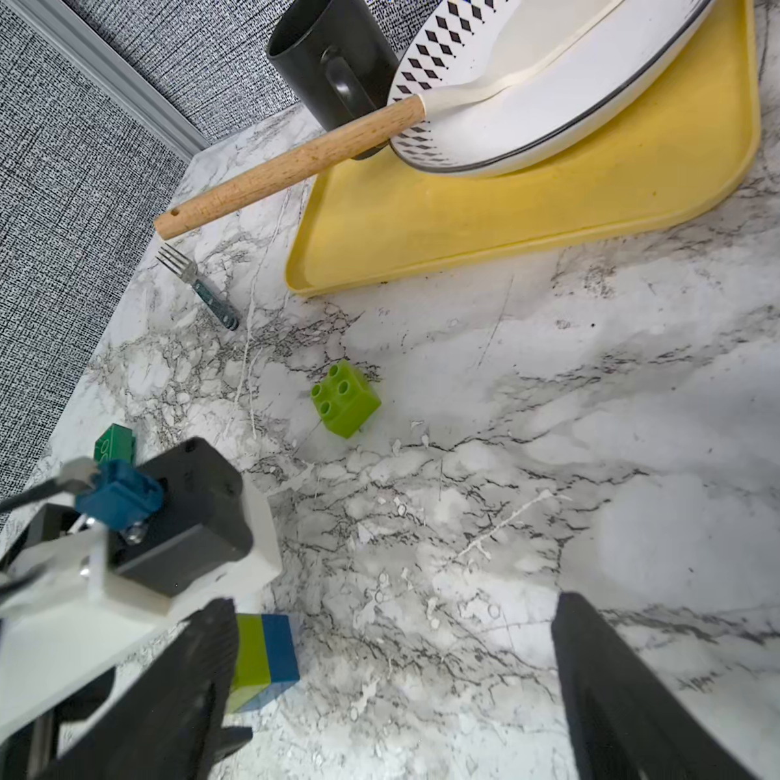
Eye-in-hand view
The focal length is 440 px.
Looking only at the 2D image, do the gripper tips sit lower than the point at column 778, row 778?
no
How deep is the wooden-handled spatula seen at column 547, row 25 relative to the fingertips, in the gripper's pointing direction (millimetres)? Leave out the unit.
292
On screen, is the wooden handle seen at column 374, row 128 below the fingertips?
no
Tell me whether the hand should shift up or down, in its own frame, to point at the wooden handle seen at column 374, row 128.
up
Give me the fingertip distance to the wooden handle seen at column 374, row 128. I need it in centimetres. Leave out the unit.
27.6
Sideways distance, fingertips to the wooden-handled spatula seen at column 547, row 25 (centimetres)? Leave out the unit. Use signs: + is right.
+10.1
